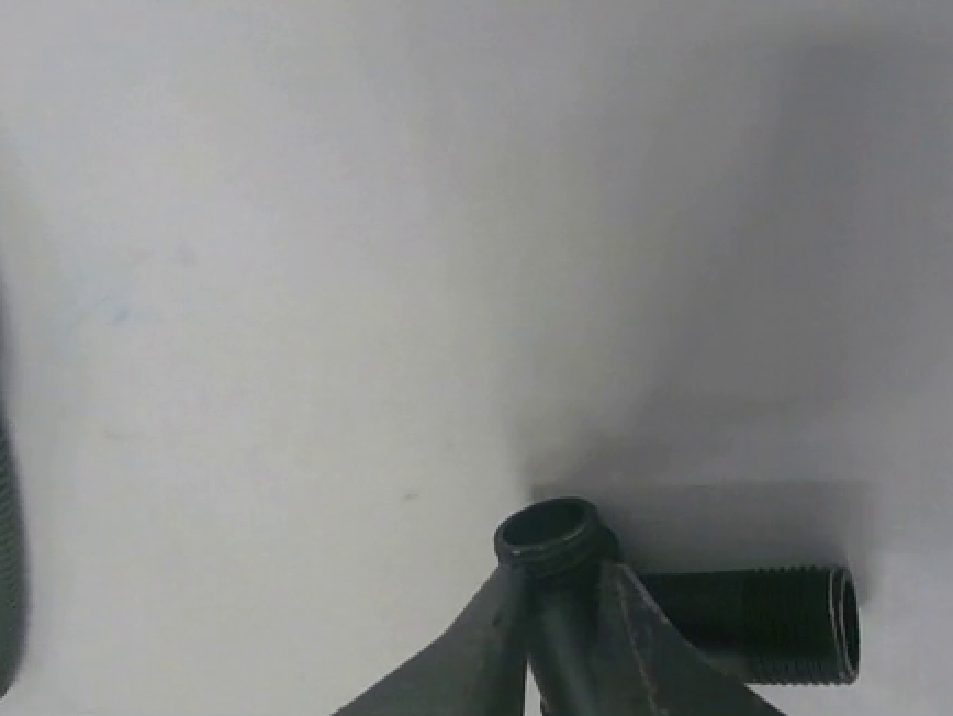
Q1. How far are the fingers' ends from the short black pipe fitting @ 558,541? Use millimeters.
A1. 13 mm

